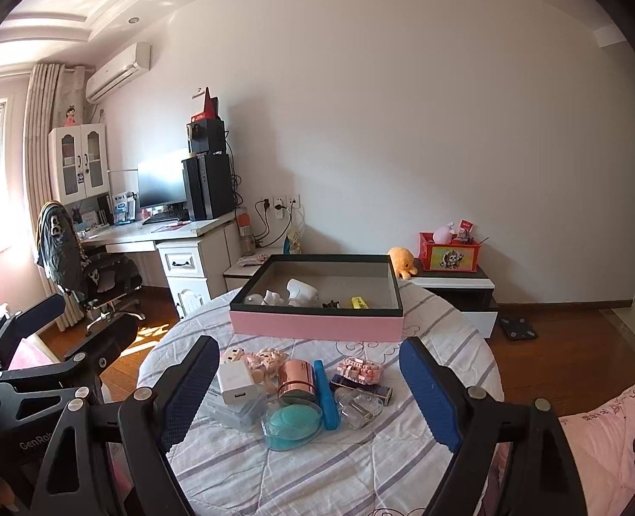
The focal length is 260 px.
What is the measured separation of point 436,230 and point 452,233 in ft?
0.322

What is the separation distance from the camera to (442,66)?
113.5 cm

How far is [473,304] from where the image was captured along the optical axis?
120.3 cm

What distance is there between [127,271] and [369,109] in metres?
1.948

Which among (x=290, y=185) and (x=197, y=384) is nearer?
(x=197, y=384)

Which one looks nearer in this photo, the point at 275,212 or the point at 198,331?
the point at 198,331

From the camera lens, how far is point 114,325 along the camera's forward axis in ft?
0.342

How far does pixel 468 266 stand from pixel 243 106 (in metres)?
1.661

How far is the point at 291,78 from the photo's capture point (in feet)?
4.387

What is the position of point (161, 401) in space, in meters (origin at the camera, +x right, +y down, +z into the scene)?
(-0.048, 0.044, 0.062)

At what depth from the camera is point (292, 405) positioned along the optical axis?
10.05 inches

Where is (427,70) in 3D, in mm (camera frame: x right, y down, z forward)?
(661, -1123, 1169)

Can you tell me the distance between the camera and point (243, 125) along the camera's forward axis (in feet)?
4.874

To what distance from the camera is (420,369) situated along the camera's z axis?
90mm

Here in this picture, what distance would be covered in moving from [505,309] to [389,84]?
166.3 cm

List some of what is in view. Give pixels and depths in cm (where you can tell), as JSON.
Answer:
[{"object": "low cabinet", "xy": [452, 284], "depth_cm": 120.0}, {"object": "clear bottle", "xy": [361, 402]}, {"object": "blue stick", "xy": [325, 395], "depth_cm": 27.2}, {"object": "pink box", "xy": [316, 324], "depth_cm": 39.6}, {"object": "rose-gold jar", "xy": [298, 377], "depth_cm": 27.9}, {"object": "clear case", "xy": [291, 424]}]

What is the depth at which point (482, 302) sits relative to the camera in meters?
1.199

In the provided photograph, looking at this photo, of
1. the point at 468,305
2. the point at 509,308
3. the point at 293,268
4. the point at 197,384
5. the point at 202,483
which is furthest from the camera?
the point at 509,308
